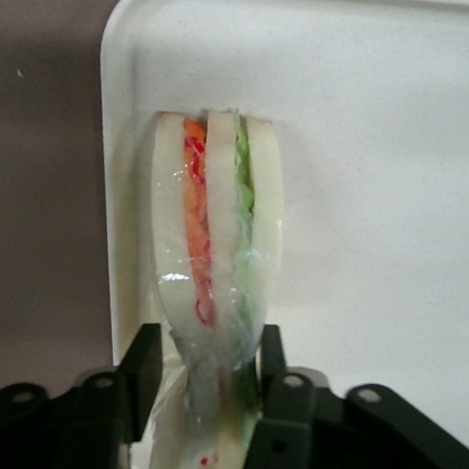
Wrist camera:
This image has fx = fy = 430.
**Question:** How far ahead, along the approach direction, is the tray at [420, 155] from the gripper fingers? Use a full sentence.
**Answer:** The fingertips would draw level with the tray at [420, 155] after a forward move of 4.5 cm.

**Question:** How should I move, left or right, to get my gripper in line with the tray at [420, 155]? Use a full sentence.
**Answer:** The lateral correction needed for the tray at [420, 155] is to the right.

